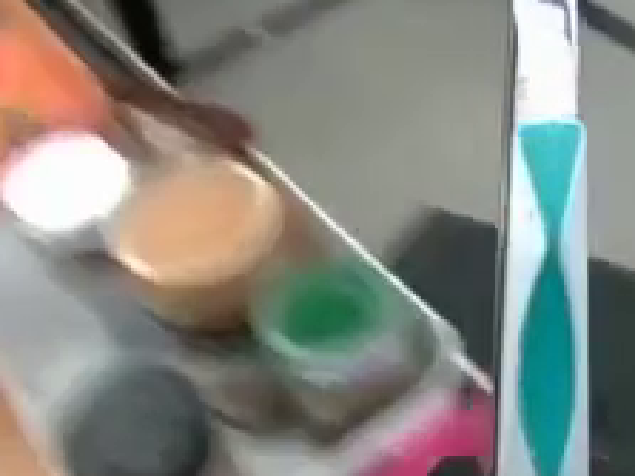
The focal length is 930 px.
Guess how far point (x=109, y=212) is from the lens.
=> About 357 mm
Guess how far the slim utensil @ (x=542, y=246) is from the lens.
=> About 94 mm
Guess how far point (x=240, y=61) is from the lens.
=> About 2150 mm
